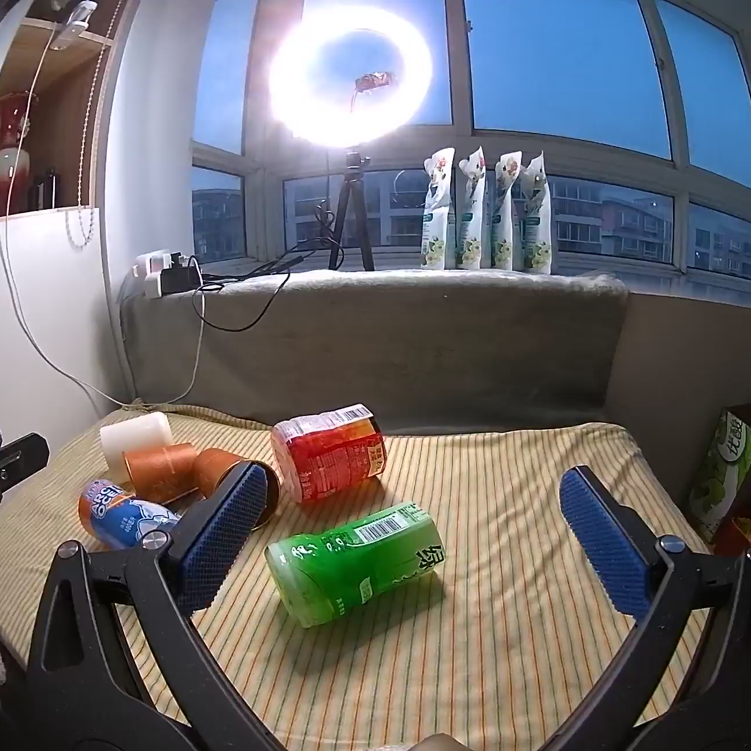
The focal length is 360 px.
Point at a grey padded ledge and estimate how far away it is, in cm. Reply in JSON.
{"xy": [408, 341], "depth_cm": 46.9}
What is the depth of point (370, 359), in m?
0.48
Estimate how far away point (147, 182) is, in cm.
54.3
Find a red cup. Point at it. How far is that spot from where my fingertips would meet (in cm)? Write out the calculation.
Where the fingertips would meet: at (413, 464), depth ~ 12.9 cm
Red cup: at (330, 451), depth ~ 30.8 cm
Ahead = object depth - fingertip depth = 30.8 - 12.9 = 17.9 cm
Right of the fingertips ~ -7.2 cm
Down from the fingertips ~ 4.0 cm
Distance = sqrt(ahead**2 + right**2 + down**2) = sqrt(17.9**2 + (-7.2)**2 + 4.0**2) = 19.7 cm
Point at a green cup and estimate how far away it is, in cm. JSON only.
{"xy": [357, 560], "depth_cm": 20.1}
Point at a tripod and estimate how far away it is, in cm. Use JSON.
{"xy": [354, 181], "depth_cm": 51.1}
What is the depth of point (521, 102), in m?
0.97
